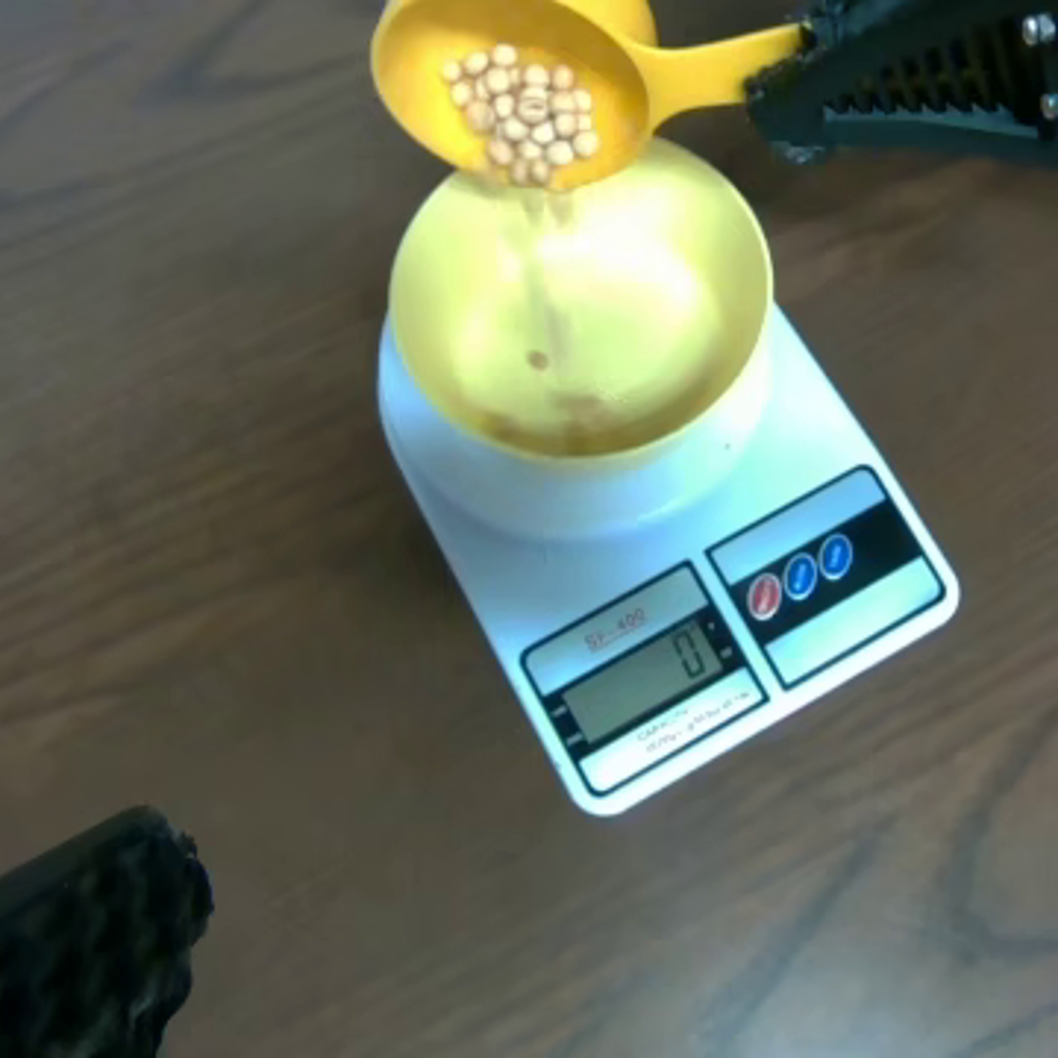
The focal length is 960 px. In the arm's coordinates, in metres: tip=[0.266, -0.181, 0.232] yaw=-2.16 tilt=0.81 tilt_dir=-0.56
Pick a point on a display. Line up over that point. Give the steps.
Display: pixel (674, 662)
Spot straight below the gripper: (657, 874)
Gap right in the image ≈ 0.005 m
Gap up in the image ≈ 0.068 m
Image right, in the arm's axes = (cos(yaw), sin(yaw)) = (cos(-2.16), sin(-2.16)) = (-0.556, -0.831)
Image up, in the arm's axes = (-sin(yaw), cos(yaw)) = (0.831, -0.556)
Move = gap right · image right + gap up · image up = 0.005 · (-0.556, -0.831) + 0.068 · (0.831, -0.556) = (0.054, -0.042) m
Target = tip + move = (0.266, -0.181) + (0.054, -0.042) = (0.320, -0.223) m
Length of the move = √(0.054² + (-0.042)²) = 0.068 m
Already lined up (within 0.02 m)? 0.068 ≥ 0.02, so no
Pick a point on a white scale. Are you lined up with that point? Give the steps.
White scale: pixel (700, 583)
Spot straight below the gripper: (657, 874)
Gap right in the image ≈ 0.014 m
Gap up in the image ≈ 0.096 m
Image right, in the arm's axes = (cos(yaw), sin(yaw)) = (cos(-2.16), sin(-2.16)) = (-0.556, -0.831)
Image up, in the arm's axes = (-sin(yaw), cos(yaw)) = (0.831, -0.556)
Move = gap right · image right + gap up · image up = 0.014 · (-0.556, -0.831) + 0.096 · (0.831, -0.556) = (0.072, -0.065) m
Target = tip + move = (0.266, -0.181) + (0.072, -0.065) = (0.338, -0.246) m
Length of the move = √(0.072² + (-0.065)²) = 0.097 m
Lined up (within 0.02 m)? 0.097 ≥ 0.02, so no
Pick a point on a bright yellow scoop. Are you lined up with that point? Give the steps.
Bright yellow scoop: pixel (648, 83)
Spot straight below the gripper: (657, 874)
Gap right in the image ≈ -0.002 m
Gap up in the image ≈ 0.163 m
Image right, in the arm's axes = (cos(yaw), sin(yaw)) = (cos(-2.16), sin(-2.16)) = (-0.556, -0.831)
Image up, in the arm's axes = (-sin(yaw), cos(yaw)) = (0.831, -0.556)
Move = gap right · image right + gap up · image up = -0.002 · (-0.556, -0.831) + 0.163 · (0.831, -0.556) = (0.137, -0.089) m
Target = tip + move = (0.266, -0.181) + (0.137, -0.089) = (0.403, -0.270) m
Length of the move = √(0.137² + (-0.089)²) = 0.163 m
Lined up (within 0.02 m)? 0.163 ≥ 0.02, so no
